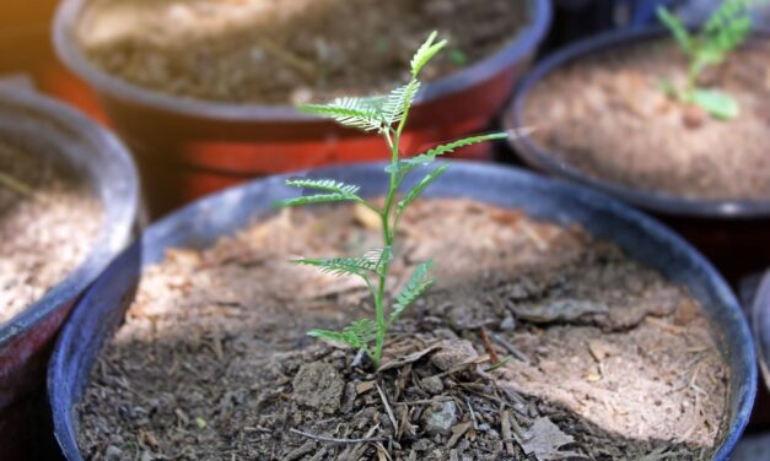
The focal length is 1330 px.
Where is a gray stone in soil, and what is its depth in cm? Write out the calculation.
Location: (318, 386)
Opposite edges: (297, 372), (339, 403)
Span in pixels = √((339 − 297)² + (403 − 372)²) = 52 px
Actual span ≈ 1.9 cm
Depth = focal length × actual span ÷ span in pixels = 1330 × 1.9 ÷ 52 = 48.6 cm
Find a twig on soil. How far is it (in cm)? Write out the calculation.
Location: (338, 440)
Opposite edges: (289, 430), (387, 440)
Span in pixels = √((387 − 289)² + (440 − 430)²) = 99 px
Actual span ≈ 3.4 cm
Depth = focal length × actual span ÷ span in pixels = 1330 × 3.4 ÷ 99 = 45.7 cm
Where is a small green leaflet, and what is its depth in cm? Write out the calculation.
Location: (452, 147)
Opposite edges: (405, 162), (506, 134)
Span in pixels = √((506 − 405)² + (162 − 134)²) = 105 px
Actual span ≈ 3.5 cm
Depth = focal length × actual span ÷ span in pixels = 1330 × 3.5 ÷ 105 = 44.3 cm
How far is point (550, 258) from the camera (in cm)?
58.6
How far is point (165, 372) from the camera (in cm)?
52.4
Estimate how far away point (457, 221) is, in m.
0.616
